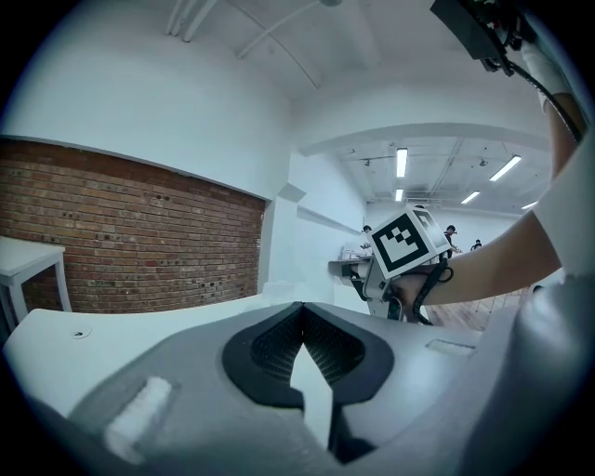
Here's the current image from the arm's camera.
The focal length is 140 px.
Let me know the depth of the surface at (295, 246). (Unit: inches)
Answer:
89.8 inches
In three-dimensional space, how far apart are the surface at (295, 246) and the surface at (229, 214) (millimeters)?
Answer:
1213 millimeters
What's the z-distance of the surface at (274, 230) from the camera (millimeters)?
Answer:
1625 millimeters
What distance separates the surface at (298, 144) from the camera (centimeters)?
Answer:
158.3 centimeters
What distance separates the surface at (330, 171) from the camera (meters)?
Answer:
2.824 meters
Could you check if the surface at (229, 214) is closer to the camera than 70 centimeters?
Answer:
no
